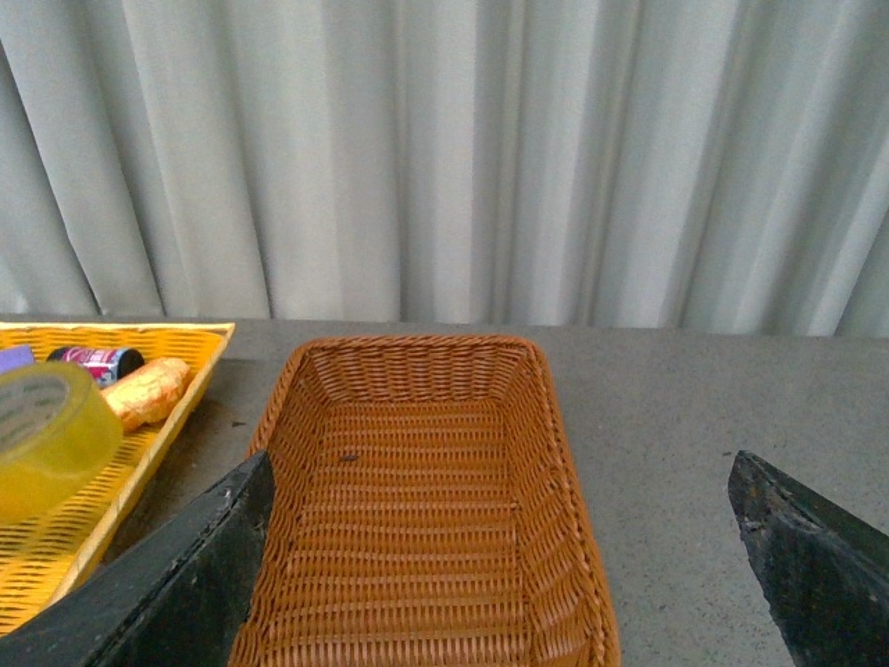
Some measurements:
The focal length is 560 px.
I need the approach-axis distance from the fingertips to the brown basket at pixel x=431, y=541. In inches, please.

Still 8.0 inches.

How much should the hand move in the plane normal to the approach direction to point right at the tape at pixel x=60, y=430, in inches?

Shift 10.1 inches to the left and 6.2 inches down.

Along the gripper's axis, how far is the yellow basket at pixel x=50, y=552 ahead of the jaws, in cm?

19.5 centimetres from the fingertips.

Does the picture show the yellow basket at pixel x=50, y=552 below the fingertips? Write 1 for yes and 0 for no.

1.

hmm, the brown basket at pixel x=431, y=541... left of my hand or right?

That's left.

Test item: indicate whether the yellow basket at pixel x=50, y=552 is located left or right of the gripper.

Left!

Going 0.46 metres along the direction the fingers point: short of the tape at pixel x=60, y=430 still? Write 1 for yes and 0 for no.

0

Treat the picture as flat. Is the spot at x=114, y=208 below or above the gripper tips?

In the picture, the spot at x=114, y=208 is above the gripper tips.

